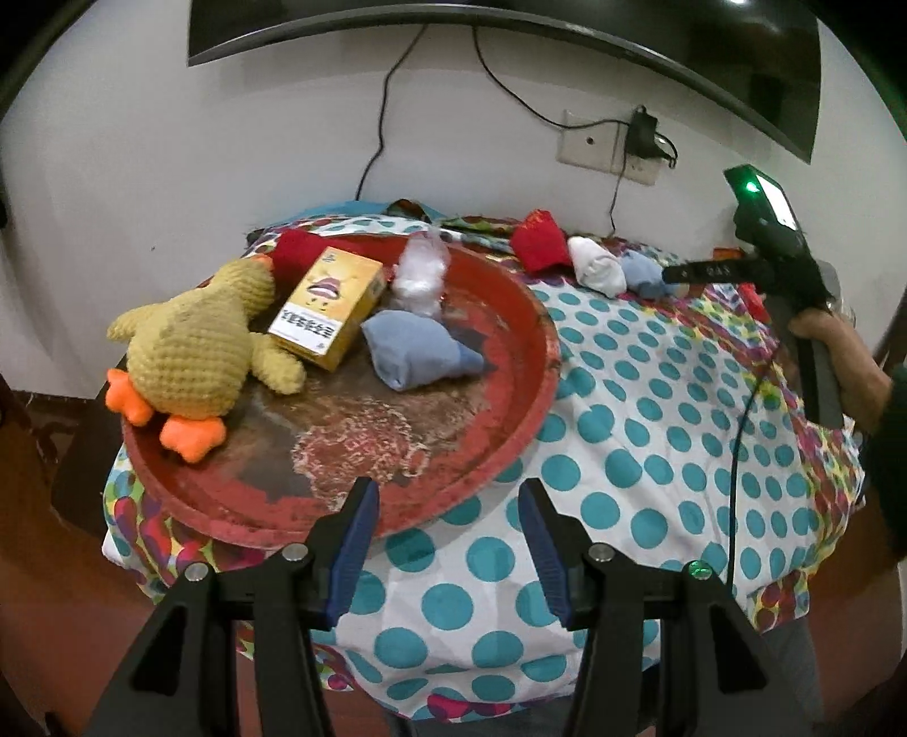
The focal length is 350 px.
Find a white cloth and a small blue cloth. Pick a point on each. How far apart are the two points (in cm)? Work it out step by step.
White cloth: pixel (600, 272), depth ≈ 33.4 cm
Small blue cloth: pixel (414, 351), depth ≈ 21.7 cm
Gap in the image plane ≈ 21.2 cm
Depth gap = 33.4 - 21.7 = 11.7 cm
Total distance = √(gap in the image plane² + depth gap²) = √(21.2² + 11.7²) = 24.2 cm
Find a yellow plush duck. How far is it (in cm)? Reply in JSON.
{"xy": [193, 349], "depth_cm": 16.5}
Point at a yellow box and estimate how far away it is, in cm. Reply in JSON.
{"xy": [319, 321], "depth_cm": 22.4}
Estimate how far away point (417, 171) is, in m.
0.427
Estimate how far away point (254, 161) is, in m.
0.388
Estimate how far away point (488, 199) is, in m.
0.459
